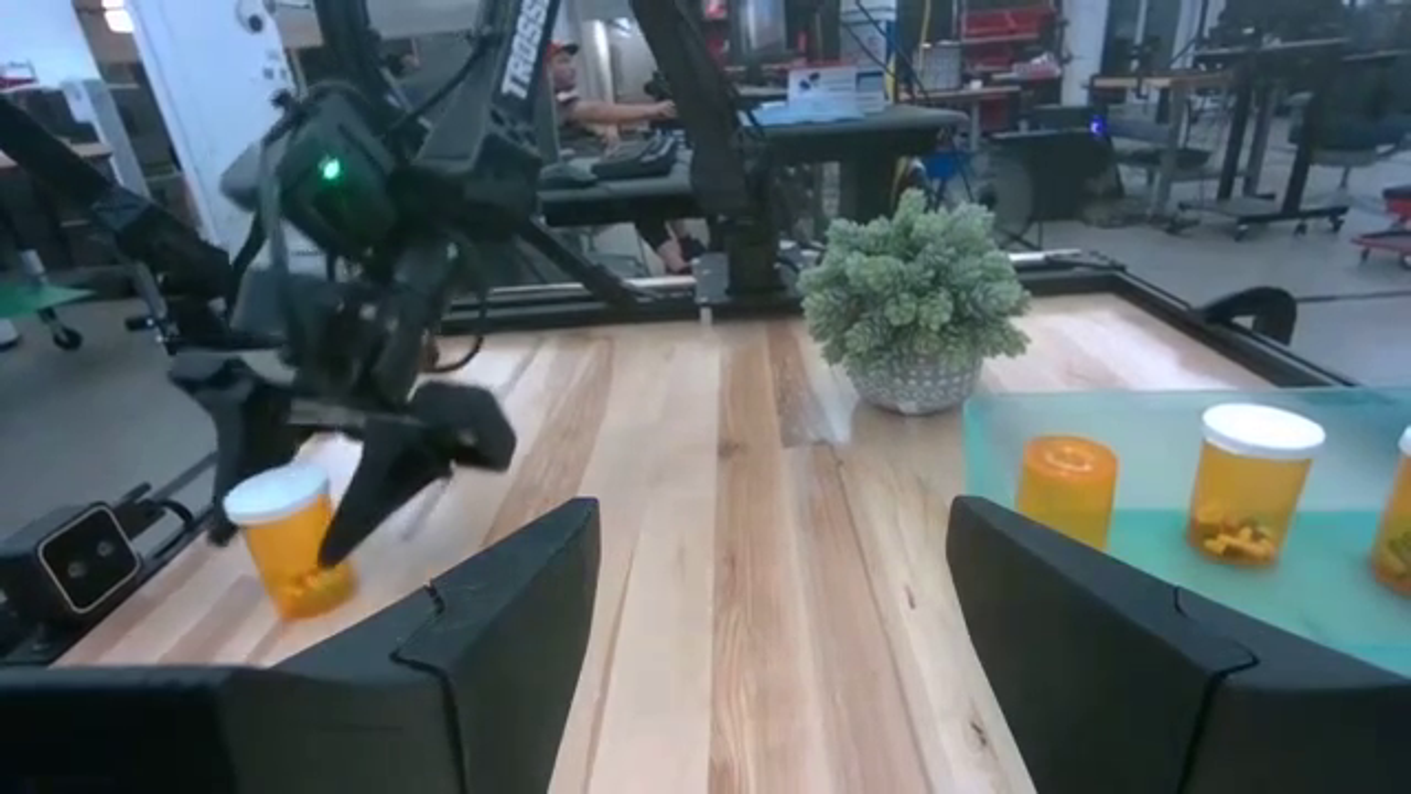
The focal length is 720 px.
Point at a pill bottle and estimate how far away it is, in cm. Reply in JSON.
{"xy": [1262, 444], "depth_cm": 31.8}
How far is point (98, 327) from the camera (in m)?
3.693
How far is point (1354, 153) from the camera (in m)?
3.207
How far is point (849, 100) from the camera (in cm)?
129.7
